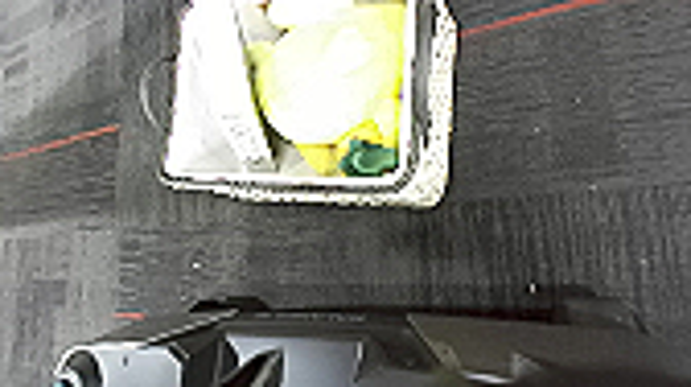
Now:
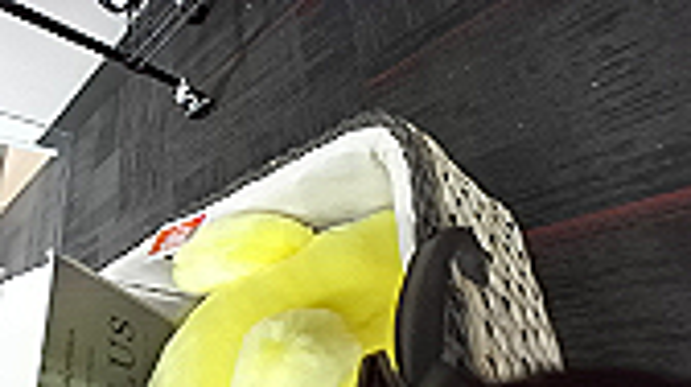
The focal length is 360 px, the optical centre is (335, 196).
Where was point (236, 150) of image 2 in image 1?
out of view
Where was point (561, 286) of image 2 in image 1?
[465, 75]
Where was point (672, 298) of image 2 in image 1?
[535, 81]
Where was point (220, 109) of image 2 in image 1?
out of view
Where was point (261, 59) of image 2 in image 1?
out of view
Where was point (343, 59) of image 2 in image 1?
out of view
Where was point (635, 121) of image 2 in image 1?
out of view
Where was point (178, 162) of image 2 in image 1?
out of view
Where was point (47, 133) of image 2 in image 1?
out of view
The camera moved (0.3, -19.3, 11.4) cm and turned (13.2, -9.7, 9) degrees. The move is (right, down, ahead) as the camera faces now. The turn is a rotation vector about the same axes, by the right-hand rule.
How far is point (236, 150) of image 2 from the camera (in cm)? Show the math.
Match in image 1: out of view, so can't triangulate
Depth by eye ~ 84.2 cm
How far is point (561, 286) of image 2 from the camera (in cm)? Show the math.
Match in image 1: (465, 75)
Lens distortion: small
Without the rotation = (465, 75) rotated by (-13.2, 9.7, -9) degrees = (514, 133)
Shift in y = 133 - 286 = -153 px
Pixels from centre = 133 - 196 = -63 px
Depth = (focal length * move down - pixels from centre * move ahead) / shift = (360 * (-19.3) - (-63) * 11.4) / (-153) = (-6948 - (-718.2)) / (-153) = -6229.8 / (-153) = 40.7 cm
